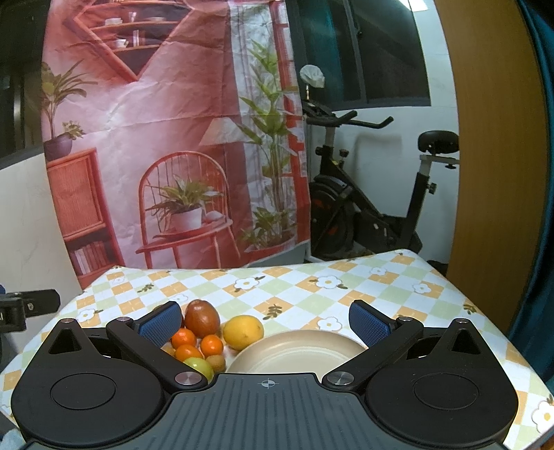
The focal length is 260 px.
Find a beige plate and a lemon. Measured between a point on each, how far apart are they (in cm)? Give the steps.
Beige plate: pixel (294, 352), depth: about 34.9 cm
Lemon: pixel (242, 332), depth: about 35.5 cm
Difference across the image: about 8.1 cm
Depth difference = 35.5 - 34.9 = 0.6 cm
Total distance = sqrt(difference across the image^2 + depth difference^2) = sqrt(8.1^2 + 0.6^2) = 8.1 cm
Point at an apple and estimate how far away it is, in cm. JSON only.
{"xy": [202, 317], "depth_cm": 39.5}
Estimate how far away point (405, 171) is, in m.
1.287
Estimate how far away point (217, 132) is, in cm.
105.2
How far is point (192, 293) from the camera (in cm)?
55.9
